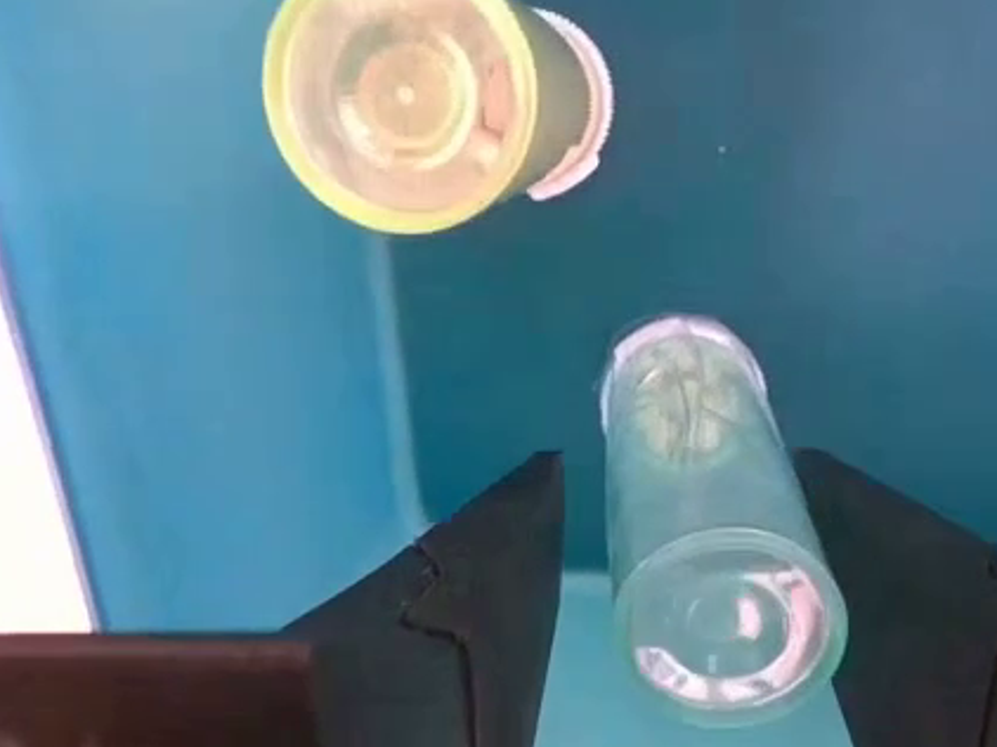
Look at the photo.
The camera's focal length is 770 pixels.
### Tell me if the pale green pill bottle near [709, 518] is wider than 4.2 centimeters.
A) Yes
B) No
B

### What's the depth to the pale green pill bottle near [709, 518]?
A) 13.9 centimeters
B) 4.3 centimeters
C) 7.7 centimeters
C

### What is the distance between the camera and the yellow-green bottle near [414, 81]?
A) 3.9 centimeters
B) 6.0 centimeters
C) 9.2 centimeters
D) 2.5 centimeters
B

